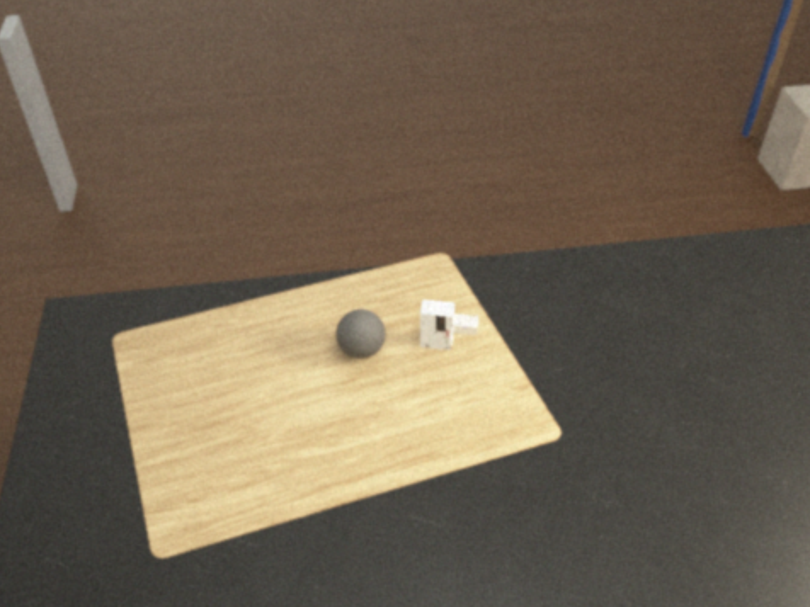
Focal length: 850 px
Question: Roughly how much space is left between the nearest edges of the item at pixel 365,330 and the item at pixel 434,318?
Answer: ~4.6cm

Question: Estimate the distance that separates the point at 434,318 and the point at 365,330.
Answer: ~9.4cm

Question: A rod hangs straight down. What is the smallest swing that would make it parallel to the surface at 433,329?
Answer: ~0 degrees

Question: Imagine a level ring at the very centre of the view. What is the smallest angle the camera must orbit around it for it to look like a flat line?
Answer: ~42 degrees

